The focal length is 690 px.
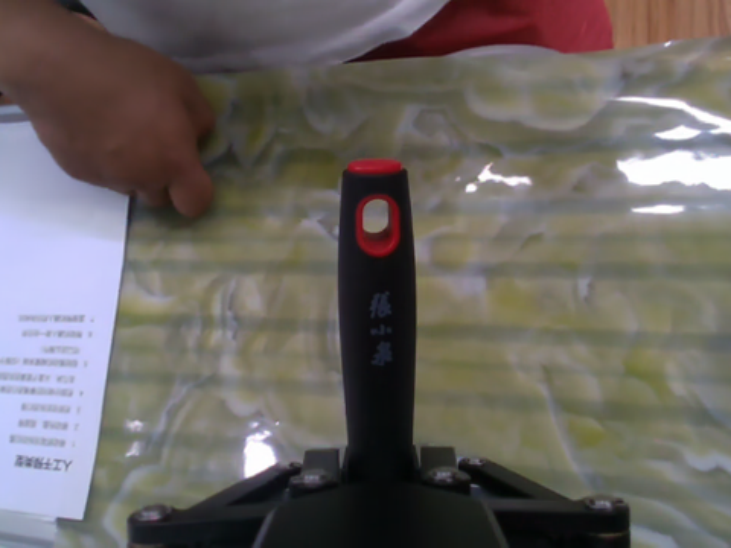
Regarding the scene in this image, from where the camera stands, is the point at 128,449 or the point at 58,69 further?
the point at 128,449

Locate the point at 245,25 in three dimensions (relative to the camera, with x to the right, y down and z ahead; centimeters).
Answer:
(-8.0, -16.7, 46.6)

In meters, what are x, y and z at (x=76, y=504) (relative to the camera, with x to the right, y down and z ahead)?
(-0.198, 0.158, 0.485)

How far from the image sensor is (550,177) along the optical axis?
42.4 cm

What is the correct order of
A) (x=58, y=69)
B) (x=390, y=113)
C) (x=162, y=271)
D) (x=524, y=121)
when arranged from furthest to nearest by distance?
(x=162, y=271)
(x=390, y=113)
(x=524, y=121)
(x=58, y=69)

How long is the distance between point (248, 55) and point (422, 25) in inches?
4.99

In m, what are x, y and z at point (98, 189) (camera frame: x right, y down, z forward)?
(-0.205, -0.065, 0.540)

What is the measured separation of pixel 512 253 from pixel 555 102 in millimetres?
101

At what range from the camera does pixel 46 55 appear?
39.1cm

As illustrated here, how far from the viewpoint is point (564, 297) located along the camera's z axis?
406 mm

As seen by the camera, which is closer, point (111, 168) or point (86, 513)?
point (111, 168)

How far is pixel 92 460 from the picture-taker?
48.9cm

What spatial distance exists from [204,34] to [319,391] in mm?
257

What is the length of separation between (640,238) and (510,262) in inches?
3.00

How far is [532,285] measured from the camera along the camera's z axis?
0.414 meters

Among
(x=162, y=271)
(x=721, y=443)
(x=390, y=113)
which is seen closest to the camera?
(x=721, y=443)

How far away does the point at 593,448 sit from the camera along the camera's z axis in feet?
1.257

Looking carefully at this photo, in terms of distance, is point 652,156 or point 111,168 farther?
point 111,168

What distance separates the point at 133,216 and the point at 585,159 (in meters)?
0.327

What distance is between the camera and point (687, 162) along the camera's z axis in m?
0.398

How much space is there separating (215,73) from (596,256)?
1.015 ft

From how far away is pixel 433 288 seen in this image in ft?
1.426

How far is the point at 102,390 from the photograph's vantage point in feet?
1.639
